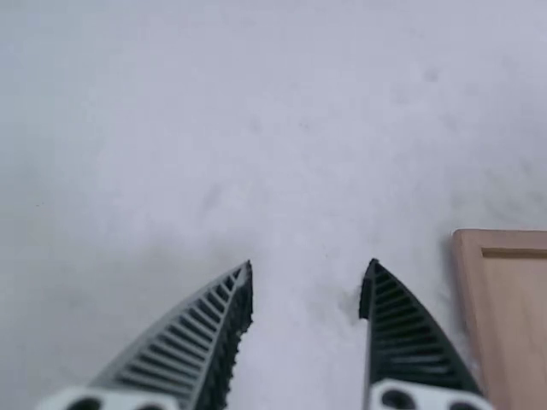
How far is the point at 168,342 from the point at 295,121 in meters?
0.13

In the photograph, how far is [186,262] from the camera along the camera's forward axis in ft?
0.57

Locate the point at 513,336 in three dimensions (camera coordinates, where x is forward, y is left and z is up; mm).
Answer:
(162, -104, -57)

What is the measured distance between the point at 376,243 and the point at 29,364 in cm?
15.5

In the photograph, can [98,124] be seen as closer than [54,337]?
No

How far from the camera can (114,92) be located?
20.2 centimetres

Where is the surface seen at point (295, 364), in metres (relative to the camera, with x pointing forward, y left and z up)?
(0.160, -0.013, -0.067)

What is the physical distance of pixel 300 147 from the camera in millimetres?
195

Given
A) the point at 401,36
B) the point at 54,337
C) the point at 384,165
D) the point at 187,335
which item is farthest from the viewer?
the point at 401,36

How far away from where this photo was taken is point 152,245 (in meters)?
0.17

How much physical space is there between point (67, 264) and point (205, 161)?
77 mm

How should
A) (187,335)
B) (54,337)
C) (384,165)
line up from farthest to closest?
(384,165) > (54,337) > (187,335)

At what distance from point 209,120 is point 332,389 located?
13.6cm

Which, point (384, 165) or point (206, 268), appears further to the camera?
point (384, 165)

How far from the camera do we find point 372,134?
19.9cm

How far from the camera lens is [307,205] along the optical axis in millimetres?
184

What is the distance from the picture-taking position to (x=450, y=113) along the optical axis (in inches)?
8.06

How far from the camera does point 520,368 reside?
158 mm

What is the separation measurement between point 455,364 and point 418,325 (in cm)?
1.4

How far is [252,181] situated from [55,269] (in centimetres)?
9.5

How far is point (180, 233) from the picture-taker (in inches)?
6.99

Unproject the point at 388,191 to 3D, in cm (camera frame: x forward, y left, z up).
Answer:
(18.8, -6.0, 0.4)
